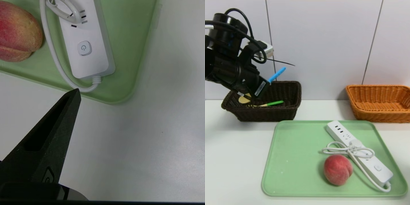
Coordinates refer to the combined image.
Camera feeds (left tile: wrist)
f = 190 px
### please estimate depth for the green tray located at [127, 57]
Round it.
Around 24cm.

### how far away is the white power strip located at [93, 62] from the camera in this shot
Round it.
Its depth is about 23cm.

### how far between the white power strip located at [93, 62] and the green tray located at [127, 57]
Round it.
It's about 5cm.

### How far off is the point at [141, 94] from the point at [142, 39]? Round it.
They're about 7cm apart.

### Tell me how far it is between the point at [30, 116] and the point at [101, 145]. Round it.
Best guess: 12cm.

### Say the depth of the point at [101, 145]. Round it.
Depth: 27cm.

